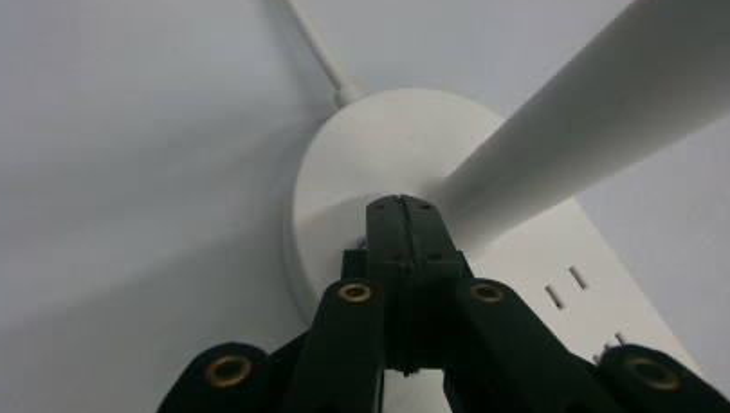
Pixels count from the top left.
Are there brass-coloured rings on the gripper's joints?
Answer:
Yes, the black gripper has several brass-coloured rings at its joints.
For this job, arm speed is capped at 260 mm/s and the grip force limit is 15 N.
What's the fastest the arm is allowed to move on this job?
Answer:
The arm may move at up to 260 mm/s.
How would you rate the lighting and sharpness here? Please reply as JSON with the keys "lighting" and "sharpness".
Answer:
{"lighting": "dim and soft, with faint shadows", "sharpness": "slightly soft"}
Distance of the spot at x=166, y=103 from the lens? Reply in plain English.
Answer:
Somewhere near 141 mm.
Between the stem at x=592, y=107 and the spot at x=518, y=249, what's closest to the camera? Reply in plain English.
Answer:
Going with the stem at x=592, y=107.
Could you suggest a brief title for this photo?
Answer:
Black gripper above a white base
